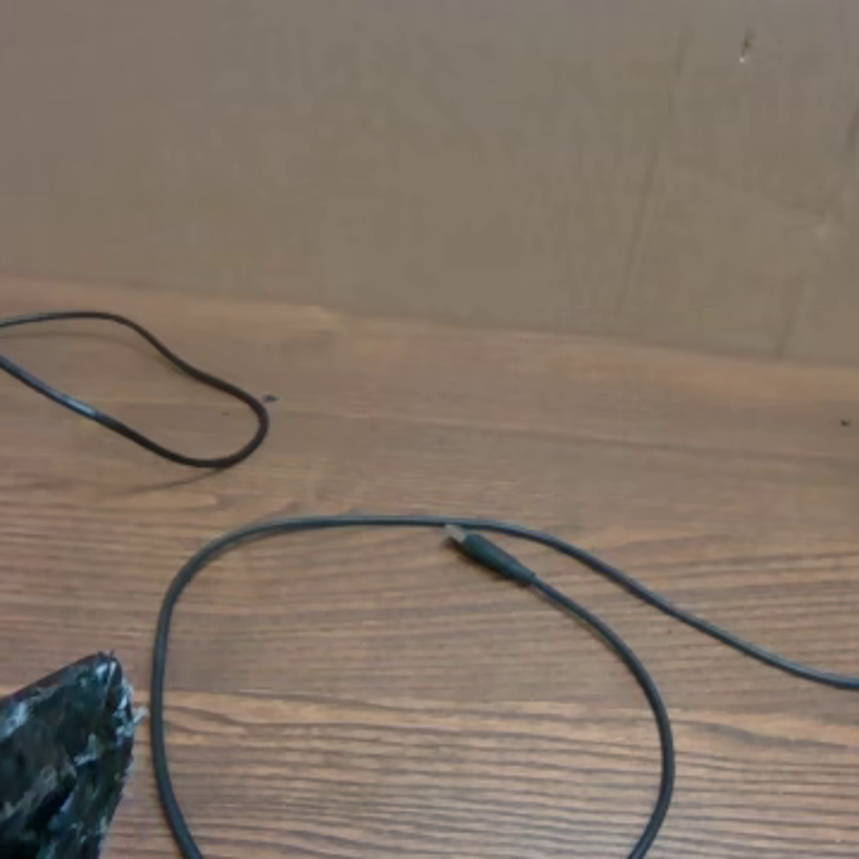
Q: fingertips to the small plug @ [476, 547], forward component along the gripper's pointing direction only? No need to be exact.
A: Approx. 0.24 metres.
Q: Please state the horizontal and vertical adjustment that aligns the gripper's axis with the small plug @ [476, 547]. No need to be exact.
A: Move 0.02 metres left and 0.14 metres down.
